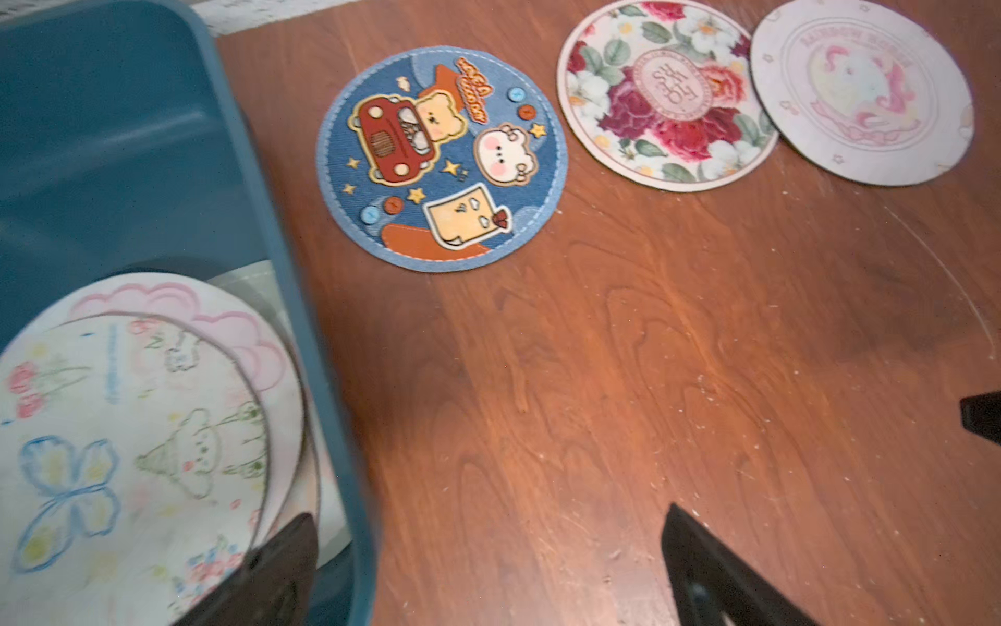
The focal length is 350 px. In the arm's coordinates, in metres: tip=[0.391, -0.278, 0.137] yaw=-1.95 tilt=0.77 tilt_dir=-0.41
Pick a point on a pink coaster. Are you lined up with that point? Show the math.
Pink coaster: pixel (862, 93)
Spot straight below the gripper: (488, 472)
Offset right in the picture ≈ 0.303 m
Offset up in the picture ≈ 0.266 m
Picture right, in the arm's axes = (cos(yaw), sin(yaw)) = (cos(-1.95), sin(-1.95)) = (-0.370, -0.929)
Picture up, in the arm's axes = (-sin(yaw), cos(yaw)) = (0.929, -0.370)
Move = offset right * picture right + offset up * picture up = 0.303 * (-0.370, -0.929) + 0.266 * (0.929, -0.370) = (0.135, -0.380) m
Target = tip + move = (0.391, -0.278) + (0.135, -0.380) = (0.526, -0.658) m
Distance to move = sqrt(0.135^2 + (-0.380)^2) = 0.403 m
Lined up (within 0.02 m)? 0.403 >= 0.02, so no
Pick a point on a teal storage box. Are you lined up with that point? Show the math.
Teal storage box: pixel (108, 136)
Spot straight below the gripper: (488, 472)
Offset right in the picture ≈ -0.266 m
Offset up in the picture ≈ 0.209 m
Picture right, in the arm's axes = (cos(yaw), sin(yaw)) = (cos(-1.95), sin(-1.95)) = (-0.370, -0.929)
Picture up, in the arm's axes = (-sin(yaw), cos(yaw)) = (0.929, -0.370)
Move = offset right * picture right + offset up * picture up = -0.266 * (-0.370, -0.929) + 0.209 * (0.929, -0.370) = (0.293, 0.170) m
Target = tip + move = (0.391, -0.278) + (0.293, 0.170) = (0.684, -0.108) m
Distance to move = sqrt(0.293^2 + 0.170^2) = 0.339 m
Lined up (within 0.02 m)? 0.339 >= 0.02, so no
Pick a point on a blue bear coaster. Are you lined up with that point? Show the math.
Blue bear coaster: pixel (440, 157)
Spot straight below the gripper: (488, 472)
Offset right in the picture ≈ -0.036 m
Offset up in the picture ≈ 0.206 m
Picture right, in the arm's axes = (cos(yaw), sin(yaw)) = (cos(-1.95), sin(-1.95)) = (-0.370, -0.929)
Picture up, in the arm's axes = (-sin(yaw), cos(yaw)) = (0.929, -0.370)
Move = offset right * picture right + offset up * picture up = -0.036 * (-0.370, -0.929) + 0.206 * (0.929, -0.370) = (0.205, -0.043) m
Target = tip + move = (0.391, -0.278) + (0.205, -0.043) = (0.596, -0.321) m
Distance to move = sqrt(0.205^2 + (-0.043)^2) = 0.209 m
Lined up (within 0.02 m)? 0.209 >= 0.02, so no
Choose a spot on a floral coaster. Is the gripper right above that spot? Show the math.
Floral coaster: pixel (665, 93)
Spot straight below the gripper: (488, 472)
Offset right in the picture ≈ 0.142 m
Offset up in the picture ≈ 0.264 m
Picture right, in the arm's axes = (cos(yaw), sin(yaw)) = (cos(-1.95), sin(-1.95)) = (-0.370, -0.929)
Picture up, in the arm's axes = (-sin(yaw), cos(yaw)) = (0.929, -0.370)
Move = offset right * picture right + offset up * picture up = 0.142 * (-0.370, -0.929) + 0.264 * (0.929, -0.370) = (0.193, -0.230) m
Target = tip + move = (0.391, -0.278) + (0.193, -0.230) = (0.584, -0.508) m
Distance to move = sqrt(0.193^2 + (-0.230)^2) = 0.300 m
Lined up (within 0.02 m)? 0.300 >= 0.02, so no
